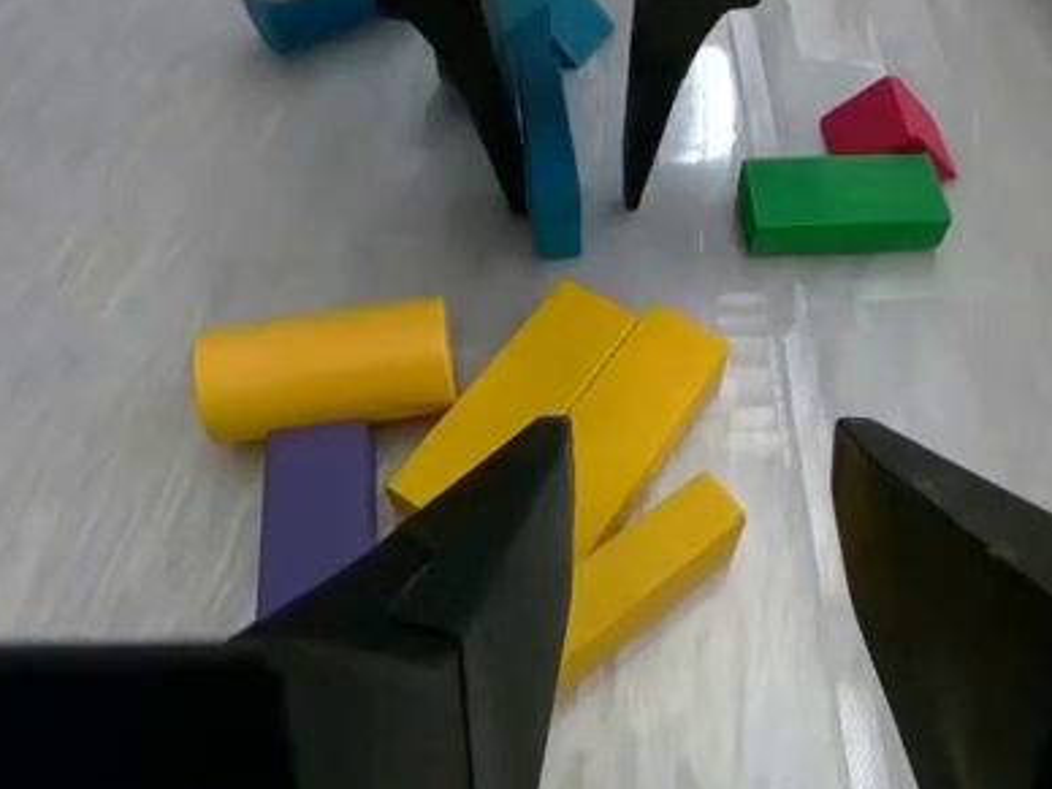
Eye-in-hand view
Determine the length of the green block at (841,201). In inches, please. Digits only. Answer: 2.5
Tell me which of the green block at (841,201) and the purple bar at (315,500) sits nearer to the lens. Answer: purple bar
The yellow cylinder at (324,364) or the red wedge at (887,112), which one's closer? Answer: yellow cylinder
